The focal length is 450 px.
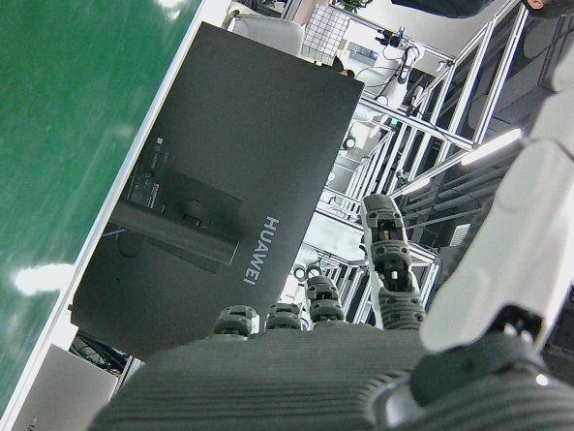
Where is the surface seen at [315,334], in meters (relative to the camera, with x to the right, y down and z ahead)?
(0.006, 0.027, 0.101)

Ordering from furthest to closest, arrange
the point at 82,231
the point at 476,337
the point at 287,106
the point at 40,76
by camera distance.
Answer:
the point at 287,106 → the point at 82,231 → the point at 40,76 → the point at 476,337

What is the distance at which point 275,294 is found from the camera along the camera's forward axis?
0.651 m

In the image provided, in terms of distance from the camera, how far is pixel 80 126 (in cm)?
20.0

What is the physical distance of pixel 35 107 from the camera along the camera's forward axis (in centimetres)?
16.0

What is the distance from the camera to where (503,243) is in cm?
7.1

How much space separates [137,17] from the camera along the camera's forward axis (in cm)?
21.0

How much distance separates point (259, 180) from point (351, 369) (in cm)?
55.2

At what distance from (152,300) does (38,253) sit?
498 mm

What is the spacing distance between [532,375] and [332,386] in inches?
1.30

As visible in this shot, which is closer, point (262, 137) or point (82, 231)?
point (82, 231)

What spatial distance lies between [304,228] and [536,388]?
1.872 ft

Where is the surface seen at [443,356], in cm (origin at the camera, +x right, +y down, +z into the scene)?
(2.6, 2.3, 7.3)

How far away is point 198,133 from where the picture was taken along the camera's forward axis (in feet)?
2.089

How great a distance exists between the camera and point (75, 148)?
20.3cm

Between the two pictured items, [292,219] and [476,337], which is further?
[292,219]

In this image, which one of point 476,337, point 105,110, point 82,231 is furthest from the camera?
point 82,231

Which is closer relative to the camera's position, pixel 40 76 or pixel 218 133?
pixel 40 76

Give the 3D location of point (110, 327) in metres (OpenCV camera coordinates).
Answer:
(-0.277, 0.177, 0.712)

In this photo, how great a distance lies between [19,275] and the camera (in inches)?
7.97

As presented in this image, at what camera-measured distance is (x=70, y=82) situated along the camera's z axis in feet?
0.578

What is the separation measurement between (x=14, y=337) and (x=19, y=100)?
13.1 centimetres

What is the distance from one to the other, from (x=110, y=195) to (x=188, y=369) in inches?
8.22
